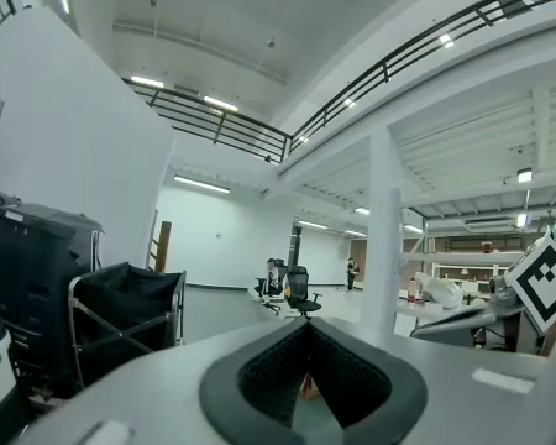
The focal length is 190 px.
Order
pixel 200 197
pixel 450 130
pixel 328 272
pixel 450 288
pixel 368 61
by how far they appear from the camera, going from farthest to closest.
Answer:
pixel 328 272
pixel 200 197
pixel 368 61
pixel 450 130
pixel 450 288

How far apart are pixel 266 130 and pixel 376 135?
9.699 feet

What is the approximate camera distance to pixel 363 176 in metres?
3.107

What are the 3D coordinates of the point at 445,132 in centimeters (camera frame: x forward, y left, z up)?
(147.3, -182.3, 104.1)

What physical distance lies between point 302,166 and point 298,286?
226.1cm

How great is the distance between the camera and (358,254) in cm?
518.1

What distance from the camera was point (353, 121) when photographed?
1938 mm

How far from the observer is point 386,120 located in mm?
1521

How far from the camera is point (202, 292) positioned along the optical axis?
3.687 metres

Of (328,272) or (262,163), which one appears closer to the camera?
(262,163)

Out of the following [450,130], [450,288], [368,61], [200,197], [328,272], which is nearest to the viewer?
[450,288]

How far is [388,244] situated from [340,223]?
13.196 ft

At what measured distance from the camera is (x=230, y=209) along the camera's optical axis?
4525 mm

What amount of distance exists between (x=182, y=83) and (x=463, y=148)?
7209mm

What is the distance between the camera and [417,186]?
2650mm

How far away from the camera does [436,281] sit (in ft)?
3.756

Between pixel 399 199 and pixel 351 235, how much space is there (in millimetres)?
4182

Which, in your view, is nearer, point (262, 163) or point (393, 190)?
point (393, 190)

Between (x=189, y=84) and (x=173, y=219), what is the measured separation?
4369 mm

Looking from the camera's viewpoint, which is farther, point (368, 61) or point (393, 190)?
point (368, 61)

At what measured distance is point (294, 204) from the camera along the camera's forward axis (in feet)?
17.127

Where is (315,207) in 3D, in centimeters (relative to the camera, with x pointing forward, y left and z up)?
(501.9, -102.3, 43.0)

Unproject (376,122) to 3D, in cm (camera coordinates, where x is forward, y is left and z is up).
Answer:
(162.6, -97.8, 104.4)
